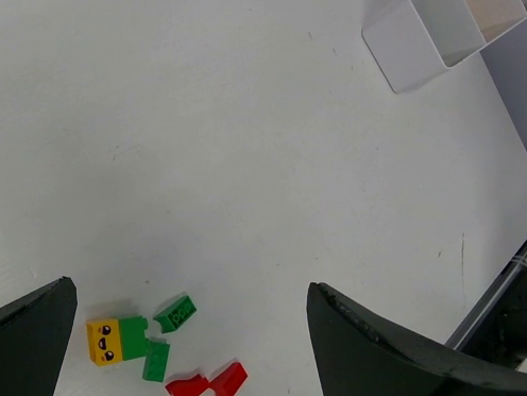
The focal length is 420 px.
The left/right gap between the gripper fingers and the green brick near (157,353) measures four centimetres to the left.
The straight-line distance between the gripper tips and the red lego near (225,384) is twenty-four centimetres.
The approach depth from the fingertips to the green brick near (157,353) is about six centimetres.
